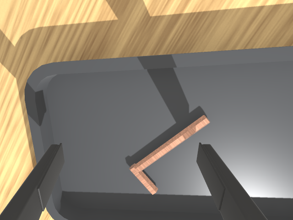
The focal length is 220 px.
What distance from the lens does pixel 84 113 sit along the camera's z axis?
0.150 metres

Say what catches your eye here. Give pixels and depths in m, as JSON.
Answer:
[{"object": "tray", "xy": [162, 103], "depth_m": 0.144}, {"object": "hex key", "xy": [164, 151], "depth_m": 0.147}]

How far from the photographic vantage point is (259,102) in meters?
0.140

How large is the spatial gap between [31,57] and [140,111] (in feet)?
0.276

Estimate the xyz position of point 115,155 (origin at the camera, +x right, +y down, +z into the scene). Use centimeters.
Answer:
(-2.2, 3.3, 15.6)

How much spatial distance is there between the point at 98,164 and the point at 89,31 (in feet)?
0.306

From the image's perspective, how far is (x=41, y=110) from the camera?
141 mm

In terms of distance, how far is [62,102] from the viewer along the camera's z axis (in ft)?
0.488

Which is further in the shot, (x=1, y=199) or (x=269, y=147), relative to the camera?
(x=1, y=199)

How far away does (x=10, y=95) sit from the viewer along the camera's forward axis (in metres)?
0.153

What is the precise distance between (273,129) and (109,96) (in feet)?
0.350

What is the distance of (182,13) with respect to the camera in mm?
133

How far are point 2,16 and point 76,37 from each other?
0.053 metres

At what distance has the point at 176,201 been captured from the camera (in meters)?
0.162

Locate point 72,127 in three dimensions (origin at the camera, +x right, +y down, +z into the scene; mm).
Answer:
(-53, 12, 153)

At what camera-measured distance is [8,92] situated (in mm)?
153
